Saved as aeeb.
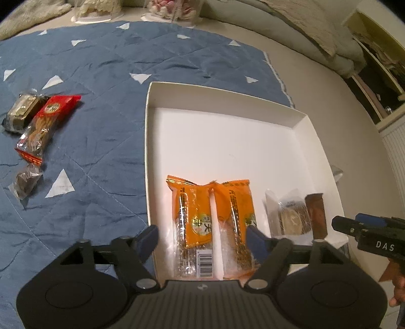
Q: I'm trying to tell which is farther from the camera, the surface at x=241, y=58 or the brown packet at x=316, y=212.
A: The surface at x=241, y=58.
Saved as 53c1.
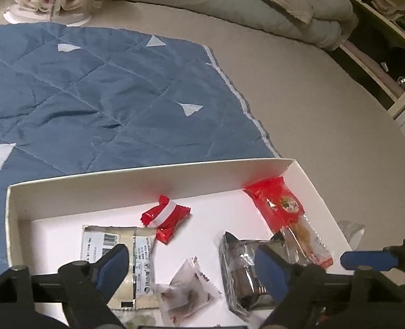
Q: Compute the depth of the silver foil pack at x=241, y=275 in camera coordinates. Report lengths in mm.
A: 225mm or so.
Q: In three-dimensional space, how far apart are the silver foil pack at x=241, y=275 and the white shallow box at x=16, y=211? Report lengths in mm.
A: About 194mm, straight-line.
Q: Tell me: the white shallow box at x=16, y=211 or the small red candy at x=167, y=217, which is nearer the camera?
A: That would be the white shallow box.
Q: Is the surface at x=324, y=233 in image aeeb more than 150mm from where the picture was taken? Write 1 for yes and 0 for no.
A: 1
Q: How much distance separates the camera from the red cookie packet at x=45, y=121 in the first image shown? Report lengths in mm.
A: The camera is 185mm from the red cookie packet at x=45, y=121 in the first image shown.
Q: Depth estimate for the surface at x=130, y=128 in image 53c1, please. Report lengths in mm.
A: It's 329mm away.
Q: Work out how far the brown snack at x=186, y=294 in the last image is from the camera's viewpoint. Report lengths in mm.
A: I'd say 196mm.
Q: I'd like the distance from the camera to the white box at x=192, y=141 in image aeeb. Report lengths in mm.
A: Looks like 273mm.
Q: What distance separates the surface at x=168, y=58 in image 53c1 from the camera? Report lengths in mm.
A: Looks like 474mm.
